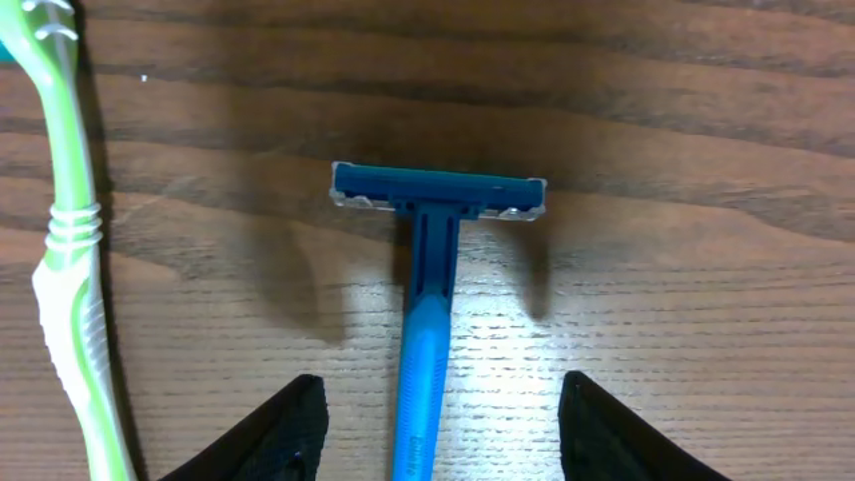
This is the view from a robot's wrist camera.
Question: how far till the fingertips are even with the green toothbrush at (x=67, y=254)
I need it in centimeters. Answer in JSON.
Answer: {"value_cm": 0.9}

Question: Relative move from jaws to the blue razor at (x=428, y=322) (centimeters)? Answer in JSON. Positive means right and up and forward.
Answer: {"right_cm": 0.0, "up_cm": 1.9, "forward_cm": 0.0}

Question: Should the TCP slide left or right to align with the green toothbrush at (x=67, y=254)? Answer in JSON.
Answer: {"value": "left"}

